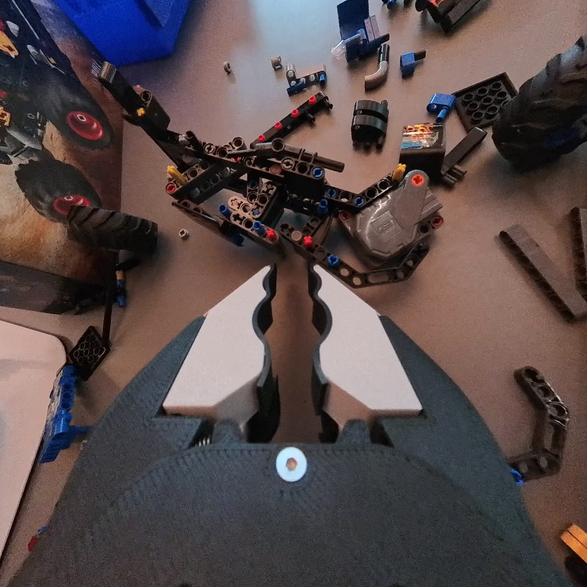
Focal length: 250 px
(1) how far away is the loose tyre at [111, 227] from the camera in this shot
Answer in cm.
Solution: 16.8 cm
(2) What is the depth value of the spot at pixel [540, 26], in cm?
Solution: 16.0 cm
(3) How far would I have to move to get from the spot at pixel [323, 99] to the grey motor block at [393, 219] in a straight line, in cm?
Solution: 12.6 cm
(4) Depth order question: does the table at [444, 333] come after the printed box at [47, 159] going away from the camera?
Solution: nope
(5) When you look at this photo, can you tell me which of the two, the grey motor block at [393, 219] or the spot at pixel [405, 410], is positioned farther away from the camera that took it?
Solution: the grey motor block at [393, 219]
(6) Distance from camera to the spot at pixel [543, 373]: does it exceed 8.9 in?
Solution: nope
